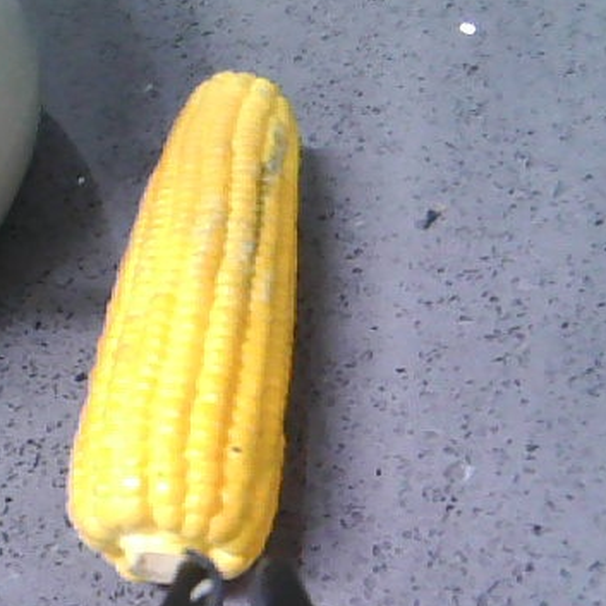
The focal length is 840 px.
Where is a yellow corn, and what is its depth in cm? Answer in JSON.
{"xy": [177, 450], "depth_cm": 17.8}
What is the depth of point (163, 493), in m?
0.175
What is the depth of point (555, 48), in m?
0.304
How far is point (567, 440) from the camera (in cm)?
21.9
